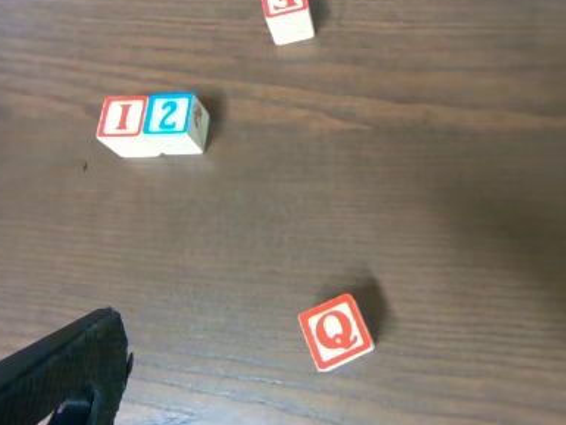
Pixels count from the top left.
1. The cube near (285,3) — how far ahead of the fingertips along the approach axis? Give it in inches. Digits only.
10.6
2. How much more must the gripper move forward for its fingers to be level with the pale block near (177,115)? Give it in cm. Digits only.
21.3
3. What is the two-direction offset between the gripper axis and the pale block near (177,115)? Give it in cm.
11.0 to the left, 2.2 down
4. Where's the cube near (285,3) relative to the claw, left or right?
left
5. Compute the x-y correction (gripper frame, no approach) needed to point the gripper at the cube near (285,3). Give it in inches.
1.8 to the left, 1.6 up
